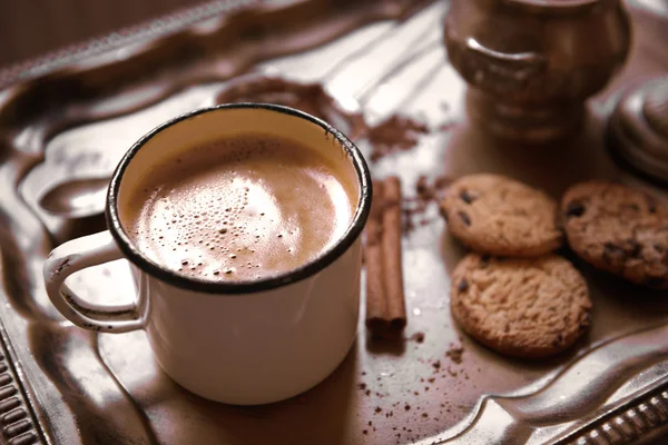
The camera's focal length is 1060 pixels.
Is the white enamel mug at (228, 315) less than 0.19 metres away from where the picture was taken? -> no
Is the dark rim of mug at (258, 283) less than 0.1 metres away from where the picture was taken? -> no
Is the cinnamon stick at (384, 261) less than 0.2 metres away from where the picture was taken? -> no
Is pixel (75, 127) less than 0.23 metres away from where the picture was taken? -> no
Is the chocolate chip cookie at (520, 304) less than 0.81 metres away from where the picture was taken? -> yes
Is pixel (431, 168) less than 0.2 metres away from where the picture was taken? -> no
